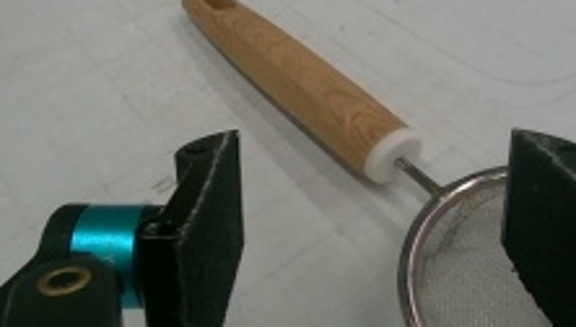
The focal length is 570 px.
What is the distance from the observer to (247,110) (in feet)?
0.658

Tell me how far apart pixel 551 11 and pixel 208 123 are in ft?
0.477

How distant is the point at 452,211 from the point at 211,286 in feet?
0.295

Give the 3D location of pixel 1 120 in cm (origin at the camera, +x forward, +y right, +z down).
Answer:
(20.7, -10.3, -1.5)

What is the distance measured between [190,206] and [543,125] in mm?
145

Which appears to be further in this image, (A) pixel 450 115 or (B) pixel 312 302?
(A) pixel 450 115

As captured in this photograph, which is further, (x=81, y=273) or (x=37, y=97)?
(x=37, y=97)

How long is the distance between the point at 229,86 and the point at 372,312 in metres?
0.101

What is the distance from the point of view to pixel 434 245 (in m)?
0.153

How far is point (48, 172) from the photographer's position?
189mm

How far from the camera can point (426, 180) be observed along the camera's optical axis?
6.40 inches

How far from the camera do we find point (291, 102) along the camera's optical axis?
183 mm

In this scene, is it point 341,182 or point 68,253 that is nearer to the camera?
point 68,253

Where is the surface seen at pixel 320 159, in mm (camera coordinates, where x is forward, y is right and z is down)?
(182, 11, -1)

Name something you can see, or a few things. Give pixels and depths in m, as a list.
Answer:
- strainer (512, 320): 0.142 m

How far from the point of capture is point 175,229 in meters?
0.073

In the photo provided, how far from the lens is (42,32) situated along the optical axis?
24.1cm

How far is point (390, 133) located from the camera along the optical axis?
0.523 ft
